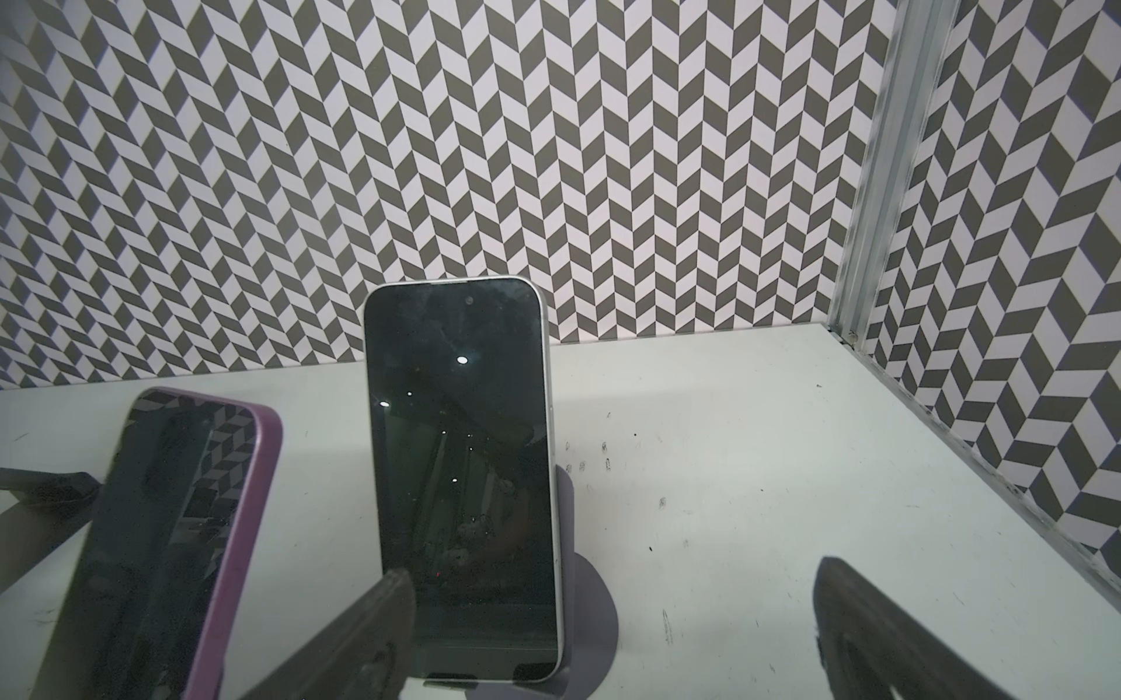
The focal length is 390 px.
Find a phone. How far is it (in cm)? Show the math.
Pixel: (457, 341)
Edge pixels: (376, 487), (555, 476)
Apparent size = √((555 − 376)² + (487 − 476)²) = 179 px
Real size ≈ 7.2 cm
Depth = focal length × real size ÷ apparent size = 390 × 7.2 ÷ 179 = 15.7 cm
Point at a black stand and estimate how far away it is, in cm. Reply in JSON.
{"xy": [589, 606], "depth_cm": 21.6}
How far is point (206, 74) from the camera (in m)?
0.366
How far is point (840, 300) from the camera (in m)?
0.481
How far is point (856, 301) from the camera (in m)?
0.466
